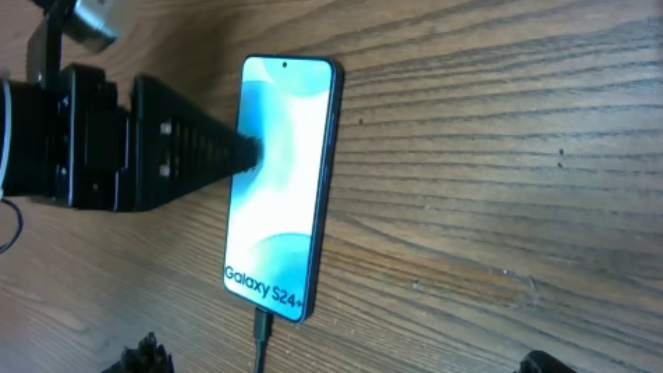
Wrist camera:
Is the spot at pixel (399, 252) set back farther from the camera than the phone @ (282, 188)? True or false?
False
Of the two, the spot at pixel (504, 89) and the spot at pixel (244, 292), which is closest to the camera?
The spot at pixel (504, 89)
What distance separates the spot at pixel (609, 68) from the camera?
18.1 cm
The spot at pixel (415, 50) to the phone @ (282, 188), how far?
11.2 cm
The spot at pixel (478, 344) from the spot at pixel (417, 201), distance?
7.8 cm
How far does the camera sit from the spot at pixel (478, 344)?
21.7 cm
